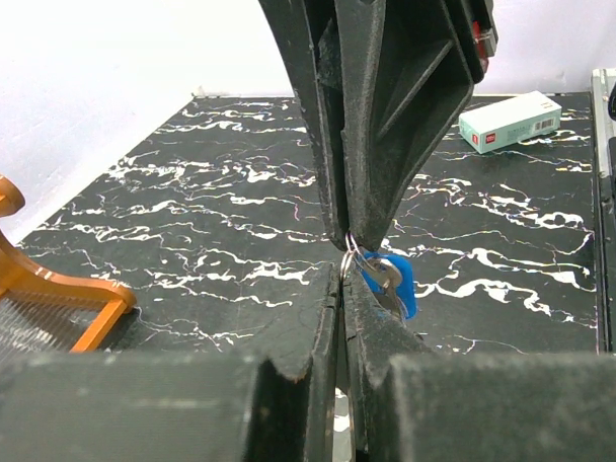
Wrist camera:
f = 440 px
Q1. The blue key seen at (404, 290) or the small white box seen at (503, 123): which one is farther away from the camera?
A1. small white box

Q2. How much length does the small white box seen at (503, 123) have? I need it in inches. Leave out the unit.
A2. 4.9

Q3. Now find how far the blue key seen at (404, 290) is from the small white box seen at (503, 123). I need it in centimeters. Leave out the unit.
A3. 44.6

